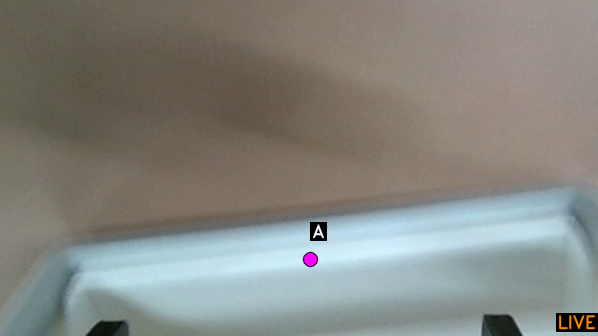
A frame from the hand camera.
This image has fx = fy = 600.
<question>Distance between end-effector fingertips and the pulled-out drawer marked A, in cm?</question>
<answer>13.4</answer>
